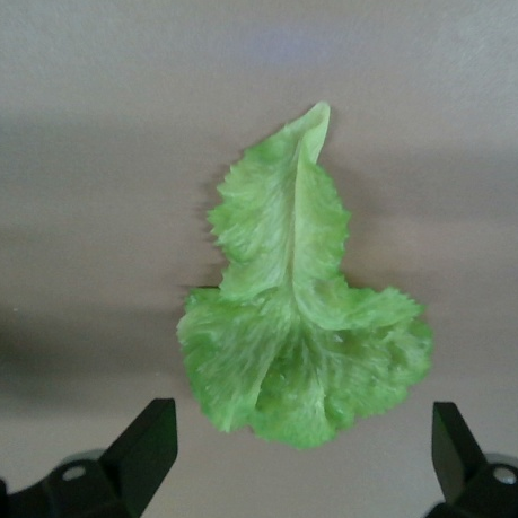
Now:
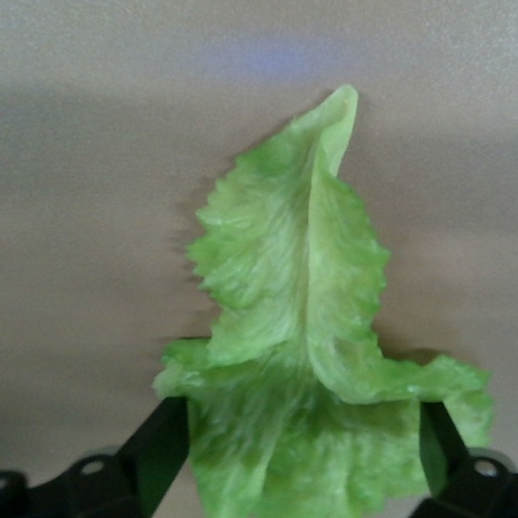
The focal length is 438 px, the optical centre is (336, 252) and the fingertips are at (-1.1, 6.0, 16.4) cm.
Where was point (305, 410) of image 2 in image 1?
[291, 343]
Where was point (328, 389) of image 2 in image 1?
[309, 321]
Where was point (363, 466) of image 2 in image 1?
[337, 388]
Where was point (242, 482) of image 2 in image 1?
[245, 391]
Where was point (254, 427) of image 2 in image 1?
[253, 352]
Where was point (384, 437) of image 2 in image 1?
[351, 361]
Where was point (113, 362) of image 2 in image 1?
[147, 305]
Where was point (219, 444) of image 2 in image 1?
[226, 365]
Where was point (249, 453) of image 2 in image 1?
[249, 371]
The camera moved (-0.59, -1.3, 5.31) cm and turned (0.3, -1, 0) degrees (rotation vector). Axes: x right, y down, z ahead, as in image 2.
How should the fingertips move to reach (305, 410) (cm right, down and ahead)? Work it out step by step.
Same point in image 1: (291, 343)
Lens distortion: small
Without the rotation = (291, 343) rotated by (-0.3, 1, 0) degrees = (299, 345)
Shift in y = 345 - 410 = -65 px
Pixels from centre = 345 - 252 = 93 px
Depth = (focal length · move down - pixels from centre · move ahead) / shift = (438 · (-1.3) - 93 · 5.31) / (-65) = (-569.4 - 493.83) / (-65) = -1063.23 / (-65) = 16.4 cm
Right of the camera = (x - centre x) · depth / focal length = (305 - 336) · 16.4 / 438 = -1.2 cm
Down from the camera = (y - centre y) · depth / focal length = (410 - 252) · 16.4 / 438 = 5.9 cm
From the fingertips = (right, down, depth) - fingertips = (-1.2, 5.9, 16.4) - (-1.1, 6.0, 16.4) = (-0.1, -0.1, 0.0) cm
Between the fingers? yes
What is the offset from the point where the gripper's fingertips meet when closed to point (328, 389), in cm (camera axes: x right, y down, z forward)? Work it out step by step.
Same point in image 1: (309, 321)
Lens distortion: small
Without the rotation = (309, 321) rotated by (-0.3, 1, 0) degrees = (317, 323)
Shift in y = 323 - 389 = -66 px
Pixels from centre = 323 - 252 = 71 px
Depth = (focal length · move down - pixels from centre · move ahead) / shift = (438 · (-1.3) - 71 · 5.31) / (-66) = (-569.4 - 377.01) / (-66) = -946.41 / (-66) = 14.3 cm
Right of the camera = (x - centre x) · depth / focal length = (328 - 336) · 14.3 / 438 = -0.3 cm
Down from the camera = (y - centre y) · depth / focal length = (389 - 252) · 14.3 / 438 = 4.5 cm
From the fingertips = (right, down, depth) - fingertips = (-0.3, 4.5, 14.3) - (-1.1, 6.0, 16.4) = (0.8, -1.5, -2.1) cm
Between the fingers? maybe
